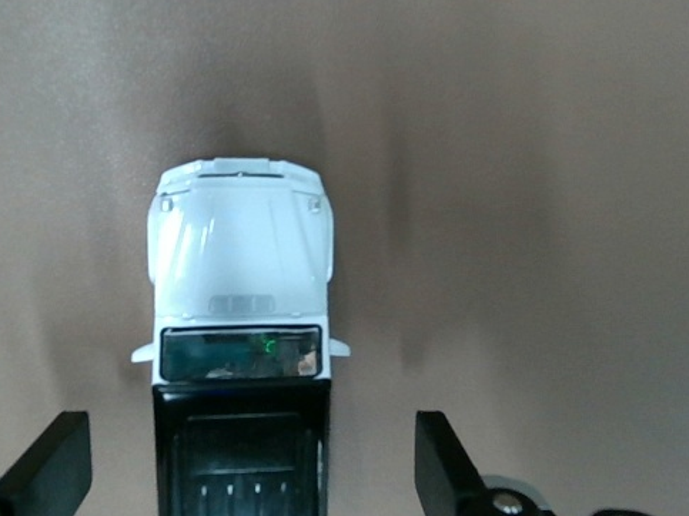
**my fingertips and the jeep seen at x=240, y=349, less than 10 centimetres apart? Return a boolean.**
true

